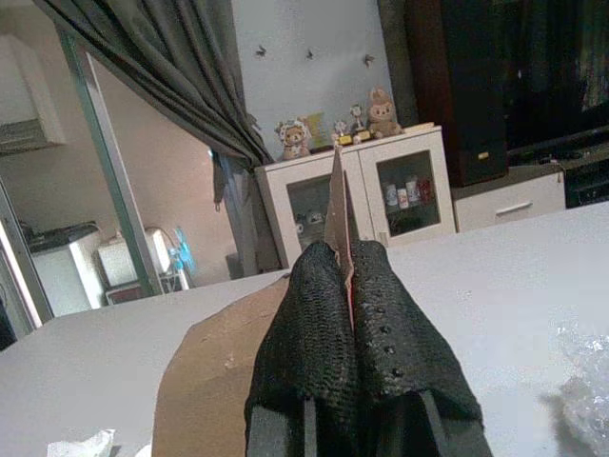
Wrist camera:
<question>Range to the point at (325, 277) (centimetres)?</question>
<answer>The point at (325, 277) sits about 7.5 cm away.</answer>
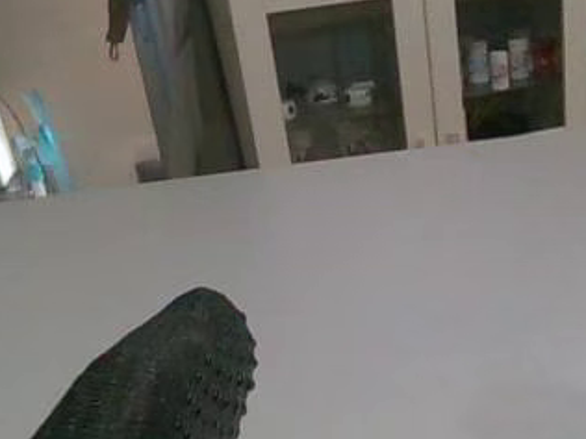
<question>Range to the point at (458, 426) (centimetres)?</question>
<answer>The point at (458, 426) sits about 28.1 cm away.</answer>
